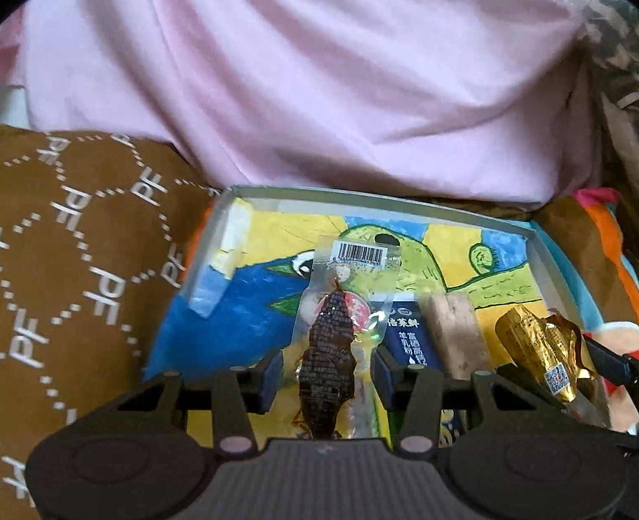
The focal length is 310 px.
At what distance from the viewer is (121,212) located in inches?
7.76

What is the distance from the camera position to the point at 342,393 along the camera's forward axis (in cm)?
13.3

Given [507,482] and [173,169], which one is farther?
[173,169]

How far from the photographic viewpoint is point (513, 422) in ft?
0.186

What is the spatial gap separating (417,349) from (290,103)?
0.241 metres

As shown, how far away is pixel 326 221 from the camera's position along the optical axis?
0.306 m

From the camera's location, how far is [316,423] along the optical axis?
0.127m

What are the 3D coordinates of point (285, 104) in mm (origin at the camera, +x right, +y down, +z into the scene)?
(-33, -147, 262)

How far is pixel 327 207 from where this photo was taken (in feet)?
1.012

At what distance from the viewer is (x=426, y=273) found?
27.9cm

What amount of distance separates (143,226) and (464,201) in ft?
1.147

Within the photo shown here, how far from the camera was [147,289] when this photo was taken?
198mm

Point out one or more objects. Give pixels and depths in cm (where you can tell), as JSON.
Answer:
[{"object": "beige bar", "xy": [456, 336], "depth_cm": 20.1}, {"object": "gold packet", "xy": [539, 348]}, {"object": "clear packet", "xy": [336, 324]}, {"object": "shallow grey box", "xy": [365, 196], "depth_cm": 30.0}, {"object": "brown patterned cushion", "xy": [75, 282], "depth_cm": 15.8}, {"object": "white strip", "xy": [232, 240], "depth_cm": 27.0}]

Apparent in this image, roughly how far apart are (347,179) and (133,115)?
0.233 meters

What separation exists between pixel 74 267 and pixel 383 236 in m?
0.272

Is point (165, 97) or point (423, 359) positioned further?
point (165, 97)

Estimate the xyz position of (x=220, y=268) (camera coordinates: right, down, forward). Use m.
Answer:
(-0.082, 0.006, 0.245)

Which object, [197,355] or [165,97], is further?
[165,97]
